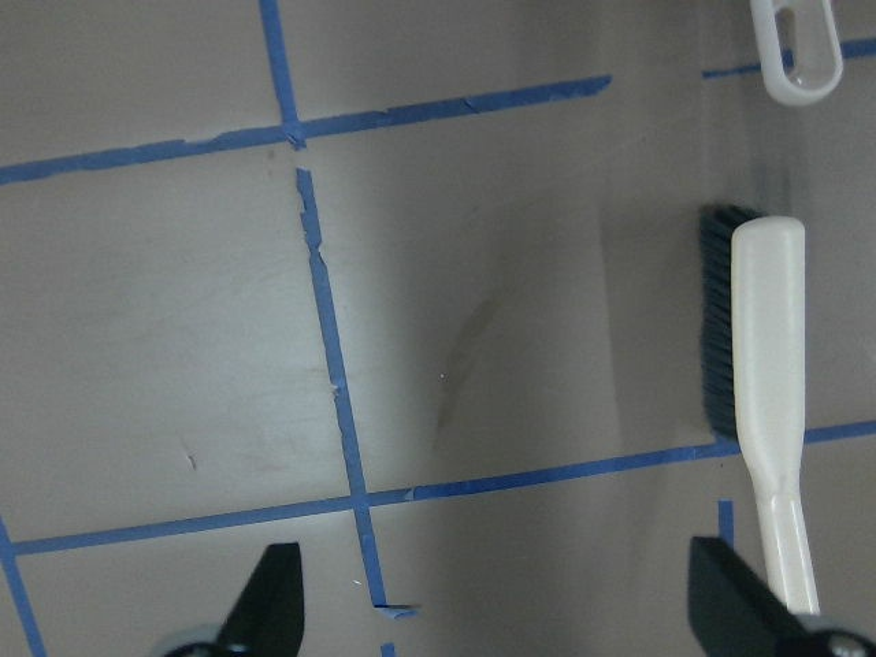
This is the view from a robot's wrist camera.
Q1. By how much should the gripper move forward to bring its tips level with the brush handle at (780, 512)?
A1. 19.6 centimeters

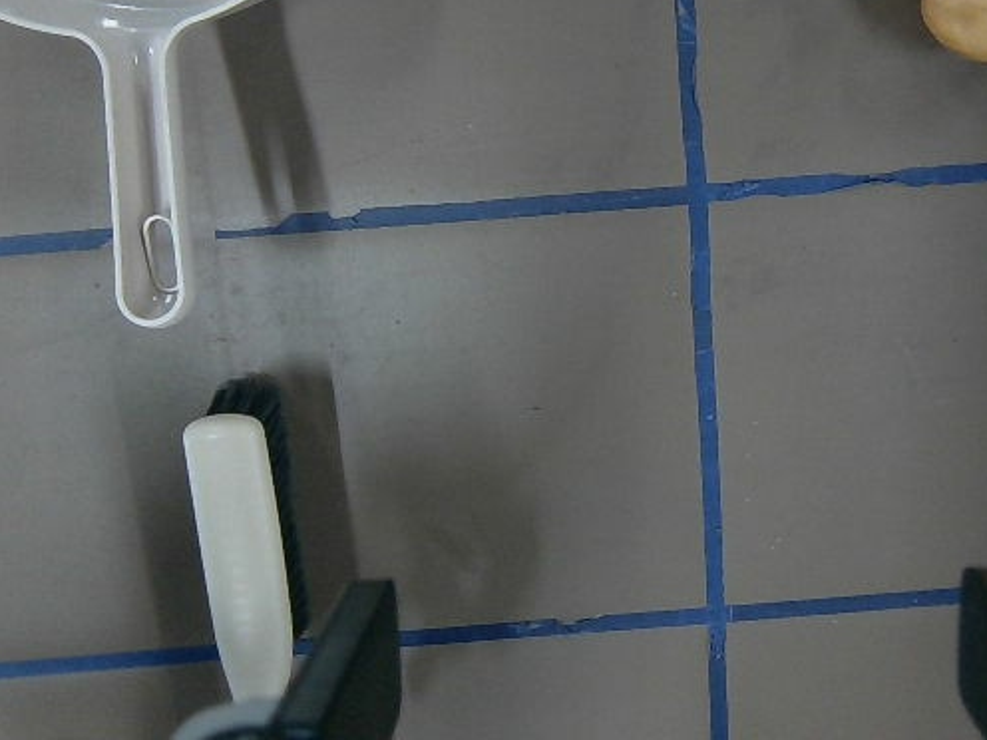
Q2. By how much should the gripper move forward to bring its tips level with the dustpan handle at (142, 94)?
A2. 25.9 centimeters

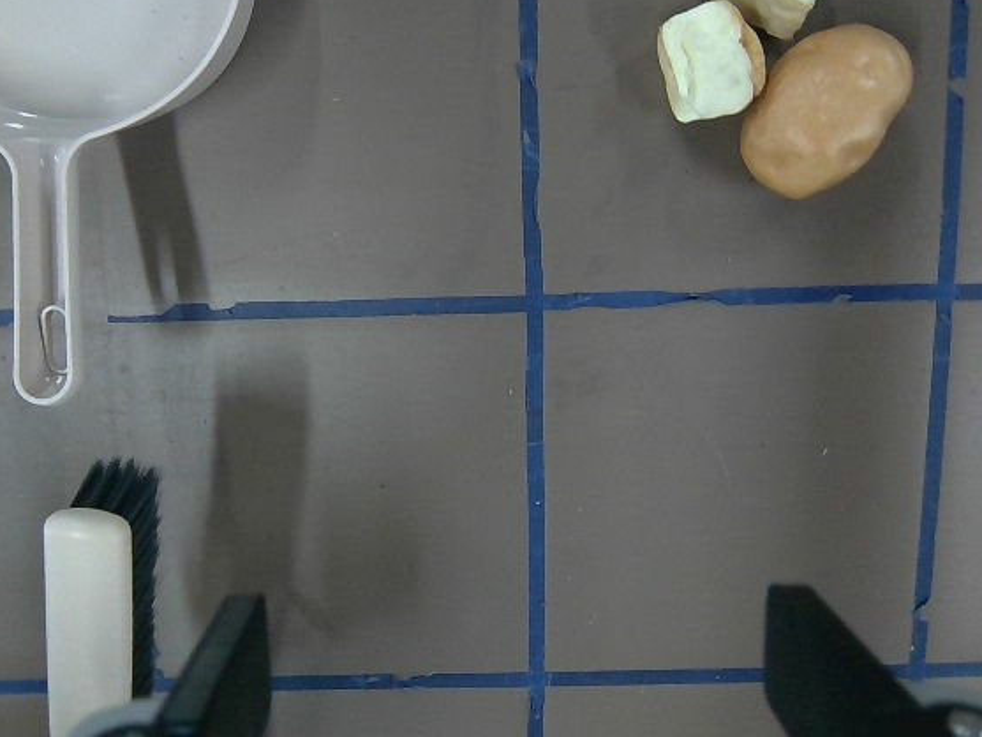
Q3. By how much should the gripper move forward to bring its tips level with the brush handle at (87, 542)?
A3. 21.3 centimeters

